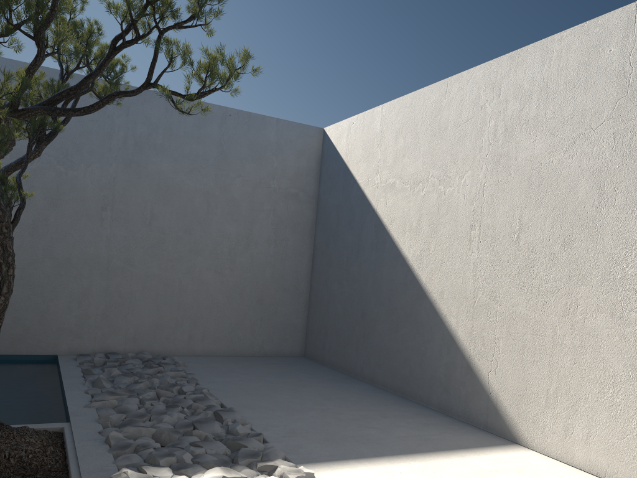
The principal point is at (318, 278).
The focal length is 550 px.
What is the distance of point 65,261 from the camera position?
5.40 metres

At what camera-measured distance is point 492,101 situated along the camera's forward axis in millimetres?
4147

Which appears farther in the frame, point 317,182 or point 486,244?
point 317,182

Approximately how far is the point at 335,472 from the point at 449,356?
5.93ft

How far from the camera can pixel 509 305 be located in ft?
12.6

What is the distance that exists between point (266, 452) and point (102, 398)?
1.46m

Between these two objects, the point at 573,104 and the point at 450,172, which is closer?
the point at 573,104

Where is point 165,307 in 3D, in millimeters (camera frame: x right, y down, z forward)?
(-1634, 300, 5863)

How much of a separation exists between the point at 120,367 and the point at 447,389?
9.54 ft

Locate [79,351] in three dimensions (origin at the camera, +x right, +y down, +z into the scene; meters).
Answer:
(-2.39, 0.73, 5.50)

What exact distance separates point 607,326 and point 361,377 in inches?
107

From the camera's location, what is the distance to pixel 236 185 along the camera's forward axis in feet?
20.2

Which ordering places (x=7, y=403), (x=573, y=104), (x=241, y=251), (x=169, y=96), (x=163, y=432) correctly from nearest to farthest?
1. (x=169, y=96)
2. (x=163, y=432)
3. (x=573, y=104)
4. (x=7, y=403)
5. (x=241, y=251)

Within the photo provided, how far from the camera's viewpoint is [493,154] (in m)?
4.10

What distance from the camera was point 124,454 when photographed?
9.48 ft

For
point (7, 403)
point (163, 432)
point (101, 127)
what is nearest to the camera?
point (163, 432)

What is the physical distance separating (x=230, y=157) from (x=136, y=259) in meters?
1.51

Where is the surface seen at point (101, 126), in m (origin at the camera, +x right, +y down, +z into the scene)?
(-2.17, -1.52, 5.48)

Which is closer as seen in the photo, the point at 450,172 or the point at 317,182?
the point at 450,172

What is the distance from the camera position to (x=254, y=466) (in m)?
2.85

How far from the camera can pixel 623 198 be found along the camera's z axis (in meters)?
3.16

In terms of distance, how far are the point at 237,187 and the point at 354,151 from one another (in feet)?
4.44

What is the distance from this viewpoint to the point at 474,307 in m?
4.16
